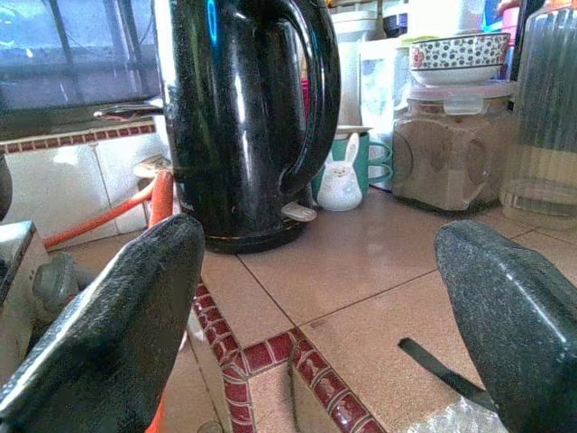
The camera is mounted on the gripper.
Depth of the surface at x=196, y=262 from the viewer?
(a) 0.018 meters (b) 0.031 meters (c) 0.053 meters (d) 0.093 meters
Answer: d
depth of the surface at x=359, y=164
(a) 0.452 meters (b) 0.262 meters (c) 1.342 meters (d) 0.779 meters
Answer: a
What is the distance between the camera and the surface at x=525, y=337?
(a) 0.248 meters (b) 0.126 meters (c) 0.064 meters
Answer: c
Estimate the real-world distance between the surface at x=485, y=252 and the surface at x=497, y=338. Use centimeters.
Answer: 1.8 centimeters
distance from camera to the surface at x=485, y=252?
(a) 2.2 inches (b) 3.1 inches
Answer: b
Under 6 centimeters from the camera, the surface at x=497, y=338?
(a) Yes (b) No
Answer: b
